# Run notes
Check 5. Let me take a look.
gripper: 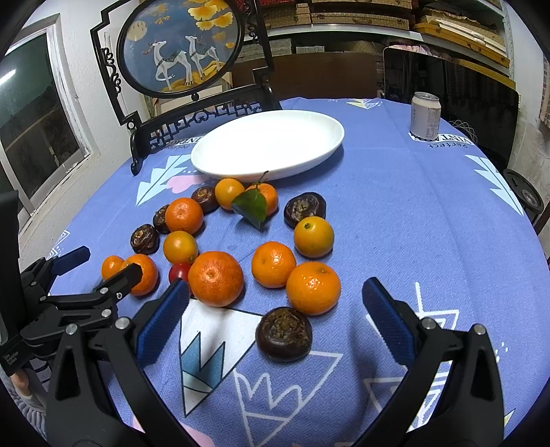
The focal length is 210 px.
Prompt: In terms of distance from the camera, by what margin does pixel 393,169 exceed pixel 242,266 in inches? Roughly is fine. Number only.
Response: 3

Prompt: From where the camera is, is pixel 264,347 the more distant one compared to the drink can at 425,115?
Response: No

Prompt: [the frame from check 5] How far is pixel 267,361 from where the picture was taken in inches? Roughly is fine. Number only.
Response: 5

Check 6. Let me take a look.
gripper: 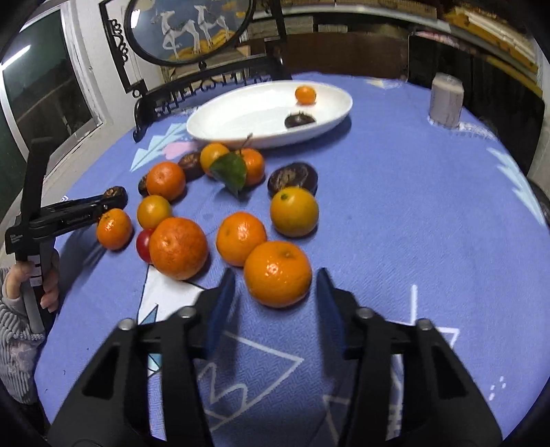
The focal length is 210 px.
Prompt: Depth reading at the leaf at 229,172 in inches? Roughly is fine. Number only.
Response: 7

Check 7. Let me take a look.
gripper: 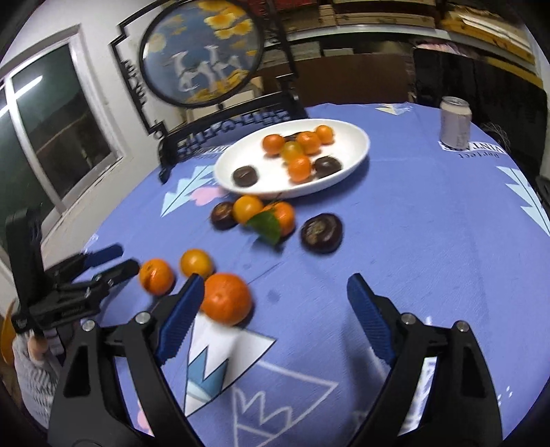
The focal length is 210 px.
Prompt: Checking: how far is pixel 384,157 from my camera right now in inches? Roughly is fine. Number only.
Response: 12

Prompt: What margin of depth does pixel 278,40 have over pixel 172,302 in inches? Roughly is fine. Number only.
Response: 11

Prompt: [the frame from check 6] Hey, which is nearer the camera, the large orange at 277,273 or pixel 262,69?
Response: large orange at 277,273

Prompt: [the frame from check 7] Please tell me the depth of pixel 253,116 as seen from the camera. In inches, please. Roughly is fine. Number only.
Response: 19

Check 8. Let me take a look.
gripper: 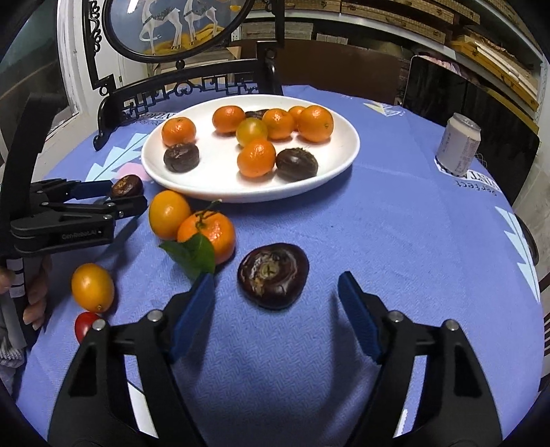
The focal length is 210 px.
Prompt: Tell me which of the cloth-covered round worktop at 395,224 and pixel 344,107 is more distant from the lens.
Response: pixel 344,107

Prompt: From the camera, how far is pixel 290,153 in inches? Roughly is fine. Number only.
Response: 7

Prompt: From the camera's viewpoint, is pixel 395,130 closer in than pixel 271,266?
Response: No

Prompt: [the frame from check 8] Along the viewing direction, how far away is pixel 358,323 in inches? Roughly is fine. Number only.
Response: 3

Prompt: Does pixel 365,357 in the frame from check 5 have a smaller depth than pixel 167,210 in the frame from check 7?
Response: Yes

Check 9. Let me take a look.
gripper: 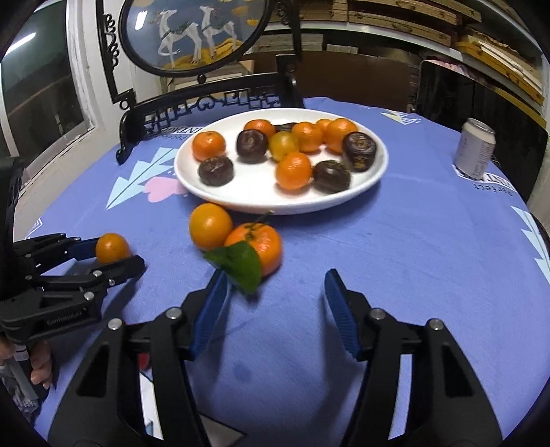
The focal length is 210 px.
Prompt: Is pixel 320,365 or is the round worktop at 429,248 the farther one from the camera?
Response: round worktop at 429,248

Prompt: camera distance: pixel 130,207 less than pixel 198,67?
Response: Yes

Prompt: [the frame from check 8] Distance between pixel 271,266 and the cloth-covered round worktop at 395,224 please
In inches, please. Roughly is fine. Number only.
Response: 5

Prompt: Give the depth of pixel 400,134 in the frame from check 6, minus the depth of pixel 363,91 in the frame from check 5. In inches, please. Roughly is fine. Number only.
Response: -26

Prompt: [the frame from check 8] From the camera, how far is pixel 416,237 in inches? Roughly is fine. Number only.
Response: 6

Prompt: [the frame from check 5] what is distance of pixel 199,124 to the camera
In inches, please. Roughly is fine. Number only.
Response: 18

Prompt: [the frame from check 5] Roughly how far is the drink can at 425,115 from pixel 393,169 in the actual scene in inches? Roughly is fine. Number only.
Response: 7

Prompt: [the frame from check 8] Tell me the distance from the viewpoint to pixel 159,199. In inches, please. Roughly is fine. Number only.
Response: 6

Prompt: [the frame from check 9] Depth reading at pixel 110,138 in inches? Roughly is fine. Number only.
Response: 36

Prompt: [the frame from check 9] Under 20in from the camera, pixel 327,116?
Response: Yes

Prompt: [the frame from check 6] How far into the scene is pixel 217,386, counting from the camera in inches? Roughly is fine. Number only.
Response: 4

